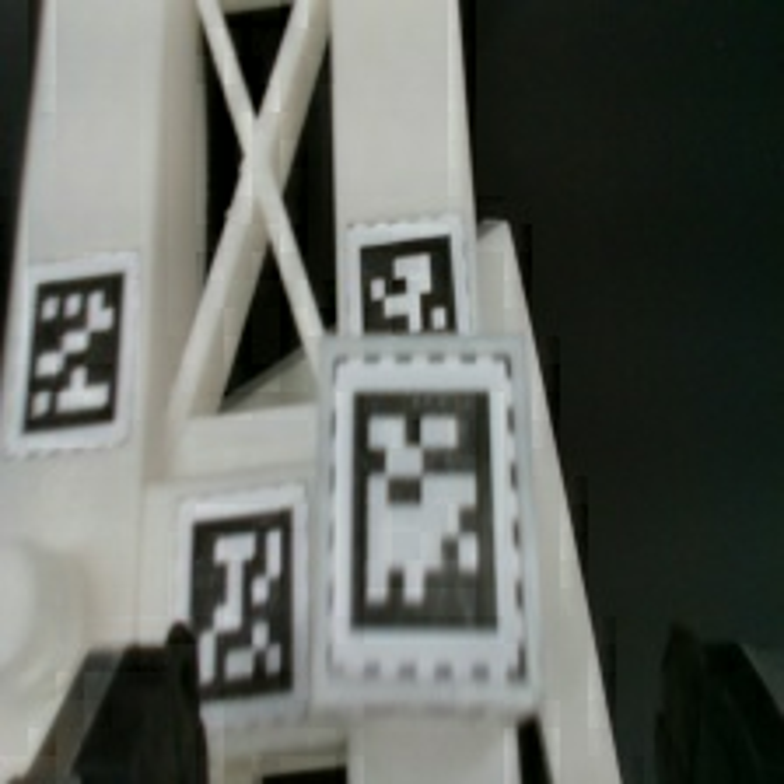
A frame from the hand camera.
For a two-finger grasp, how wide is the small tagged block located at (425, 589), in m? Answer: around 0.027 metres
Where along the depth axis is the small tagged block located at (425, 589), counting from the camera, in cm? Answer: around 6.8 centimetres
